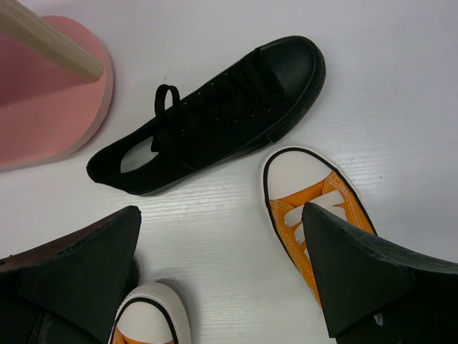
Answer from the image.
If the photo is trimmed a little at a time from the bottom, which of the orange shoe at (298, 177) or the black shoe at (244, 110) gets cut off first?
the orange shoe
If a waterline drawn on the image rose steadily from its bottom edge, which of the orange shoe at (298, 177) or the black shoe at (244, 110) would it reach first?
the orange shoe
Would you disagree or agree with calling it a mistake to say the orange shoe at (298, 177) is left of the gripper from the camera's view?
agree
